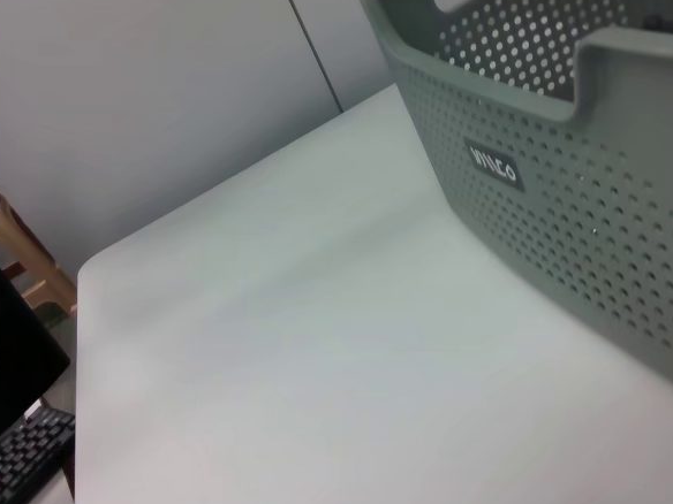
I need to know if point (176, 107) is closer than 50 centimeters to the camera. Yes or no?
No.
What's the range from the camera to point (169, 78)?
Close to 79.2 centimeters.
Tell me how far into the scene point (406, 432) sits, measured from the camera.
Looks like 39.1 centimeters.
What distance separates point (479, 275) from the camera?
I'd estimate 46.9 centimeters.
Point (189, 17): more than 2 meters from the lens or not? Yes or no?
No.
